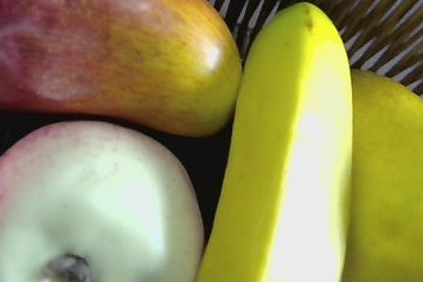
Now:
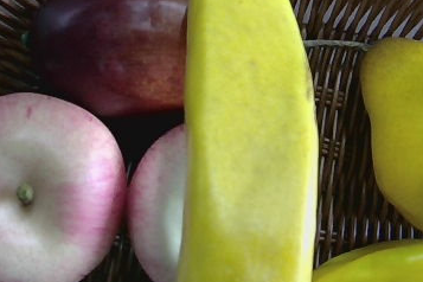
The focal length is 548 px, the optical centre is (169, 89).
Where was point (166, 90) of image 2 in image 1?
[72, 91]
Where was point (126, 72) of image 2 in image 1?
[20, 61]
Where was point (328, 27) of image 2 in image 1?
hidden
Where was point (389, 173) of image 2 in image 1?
hidden
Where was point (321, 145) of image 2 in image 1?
hidden
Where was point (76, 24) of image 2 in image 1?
out of view
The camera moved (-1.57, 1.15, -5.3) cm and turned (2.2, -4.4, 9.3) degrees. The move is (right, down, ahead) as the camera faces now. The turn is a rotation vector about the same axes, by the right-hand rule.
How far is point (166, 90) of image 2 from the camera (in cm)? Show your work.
Match in image 1: (72, 91)
Lens distortion: small
Corrected for the turn = (72, 91) rotated by (-2.2, 4.4, -9.3) degrees = (118, 124)
Parallax in x = 118 - 166 = -48 px
Pixels from centre = 118 - 169 = -51 px
Depth = (focal length * move right - pixels from centre * move ahead) / parallax = (548 * (-1.57) - (-51) * (-5.3)) / (-48) = (-860.36 - 270.3) / (-48) = -1130.66 / (-48) = 23.6 cm
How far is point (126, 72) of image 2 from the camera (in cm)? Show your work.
Match in image 1: (20, 61)
Lens distortion: small
Corrected for the turn = (20, 61) rotated by (-2.2, 4.4, -9.3) degrees = (63, 103)
Parallax in x = 63 - 126 = -63 px
Pixels from centre = 63 - 169 = -106 px
Depth = (focal length * move right - pixels from centre * move ahead) / parallax = (548 * (-1.57) - (-106) * (-5.3)) / (-63) = (-860.36 - 561.8) / (-63) = -1422.16 / (-63) = 22.6 cm
